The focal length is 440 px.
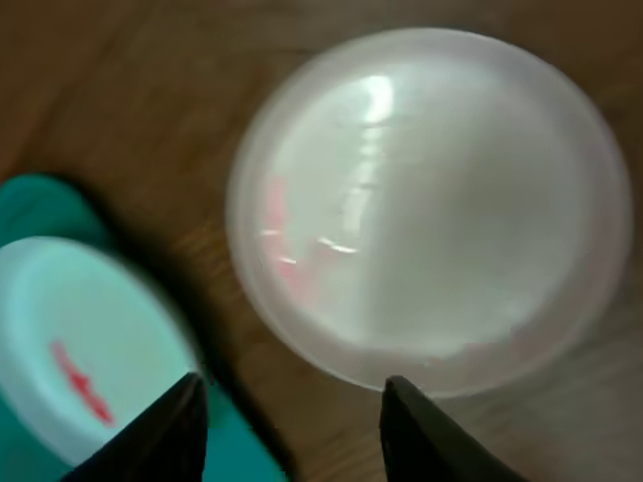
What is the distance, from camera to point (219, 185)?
257 millimetres

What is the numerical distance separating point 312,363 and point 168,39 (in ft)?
0.681

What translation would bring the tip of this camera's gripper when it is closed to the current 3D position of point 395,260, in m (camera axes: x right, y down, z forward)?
(0.047, -0.024, 0.144)

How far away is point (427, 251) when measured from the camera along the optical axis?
23.4cm

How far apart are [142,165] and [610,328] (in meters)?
0.277

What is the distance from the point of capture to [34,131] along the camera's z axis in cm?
27.8

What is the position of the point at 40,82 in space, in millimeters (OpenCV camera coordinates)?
(-182, -103, 267)

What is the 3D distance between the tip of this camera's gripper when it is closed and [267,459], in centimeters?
23.8

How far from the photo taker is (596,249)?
217 millimetres

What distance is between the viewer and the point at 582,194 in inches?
8.38

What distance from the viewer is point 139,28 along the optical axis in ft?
0.799

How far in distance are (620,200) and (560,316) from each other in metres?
0.063

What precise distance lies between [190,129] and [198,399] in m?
0.200

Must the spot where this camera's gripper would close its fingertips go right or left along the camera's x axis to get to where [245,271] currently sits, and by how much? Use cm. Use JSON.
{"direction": "left", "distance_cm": 4.0}

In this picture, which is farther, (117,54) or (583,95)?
(117,54)

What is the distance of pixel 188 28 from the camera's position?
0.779ft

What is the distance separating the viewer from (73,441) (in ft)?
1.038

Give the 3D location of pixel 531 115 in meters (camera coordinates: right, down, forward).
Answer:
(0.098, -0.059, 0.210)

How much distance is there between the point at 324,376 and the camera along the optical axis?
0.275 m

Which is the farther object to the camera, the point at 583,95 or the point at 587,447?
the point at 587,447

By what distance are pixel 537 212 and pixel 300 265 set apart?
0.125m

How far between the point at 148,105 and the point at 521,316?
24.2 cm

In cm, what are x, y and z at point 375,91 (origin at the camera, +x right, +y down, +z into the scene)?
(2.6, -7.3, 21.5)

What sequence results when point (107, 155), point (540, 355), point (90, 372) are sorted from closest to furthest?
point (540, 355) → point (107, 155) → point (90, 372)

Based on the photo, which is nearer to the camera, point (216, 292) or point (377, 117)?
point (377, 117)

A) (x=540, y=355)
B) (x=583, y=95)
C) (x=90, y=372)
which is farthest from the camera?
(x=90, y=372)

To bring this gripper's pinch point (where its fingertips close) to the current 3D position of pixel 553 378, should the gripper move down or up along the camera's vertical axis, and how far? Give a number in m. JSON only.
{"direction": "down", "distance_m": 0.040}
